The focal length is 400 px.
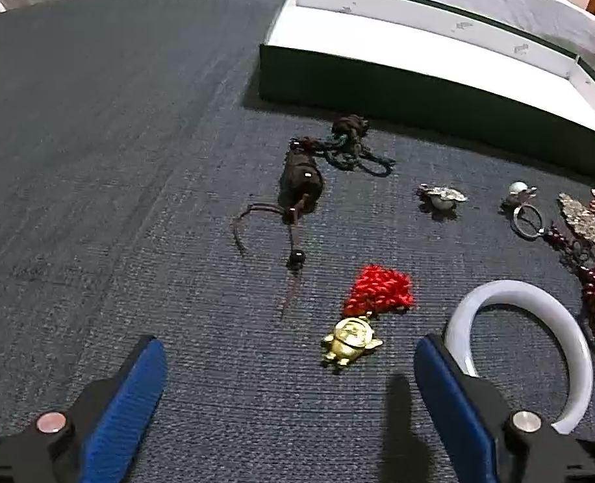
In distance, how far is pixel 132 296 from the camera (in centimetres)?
13.2

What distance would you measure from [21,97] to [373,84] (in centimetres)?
22.8

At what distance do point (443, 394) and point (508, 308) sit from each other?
79mm

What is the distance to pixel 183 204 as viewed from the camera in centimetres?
16.3

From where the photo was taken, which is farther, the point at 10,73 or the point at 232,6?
the point at 232,6

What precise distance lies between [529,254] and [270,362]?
13.3cm

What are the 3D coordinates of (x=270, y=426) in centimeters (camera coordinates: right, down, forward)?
(-0.8, 5.5, 11.0)

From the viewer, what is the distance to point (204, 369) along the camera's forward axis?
120 mm

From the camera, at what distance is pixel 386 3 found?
0.34 metres

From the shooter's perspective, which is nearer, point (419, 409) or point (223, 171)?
point (419, 409)

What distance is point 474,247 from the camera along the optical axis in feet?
0.55

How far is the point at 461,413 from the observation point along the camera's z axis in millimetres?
78

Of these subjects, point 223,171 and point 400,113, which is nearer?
point 223,171

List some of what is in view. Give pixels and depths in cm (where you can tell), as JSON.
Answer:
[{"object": "red knot", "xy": [379, 291], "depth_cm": 13.6}, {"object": "white bangle", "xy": [520, 291]}]

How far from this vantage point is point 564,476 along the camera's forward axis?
5.2 cm

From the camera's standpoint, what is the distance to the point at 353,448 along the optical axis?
0.11 metres

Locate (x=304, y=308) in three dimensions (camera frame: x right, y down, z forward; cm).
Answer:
(0.2, 2.3, 13.9)

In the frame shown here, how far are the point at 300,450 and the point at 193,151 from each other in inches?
5.57
